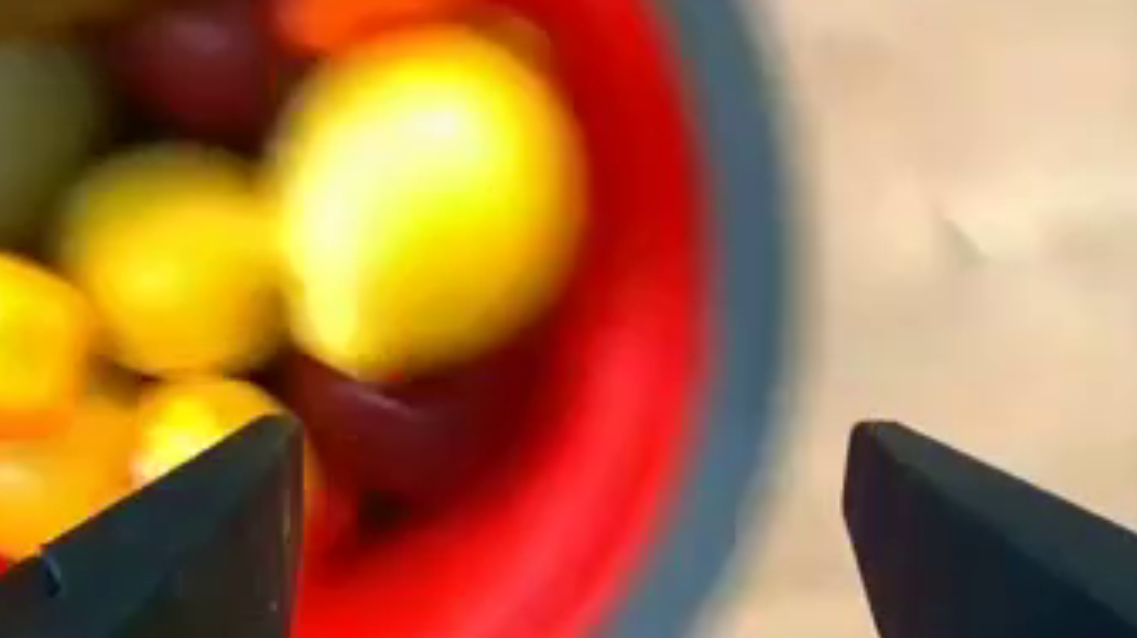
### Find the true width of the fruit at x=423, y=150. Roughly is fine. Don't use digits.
four centimetres

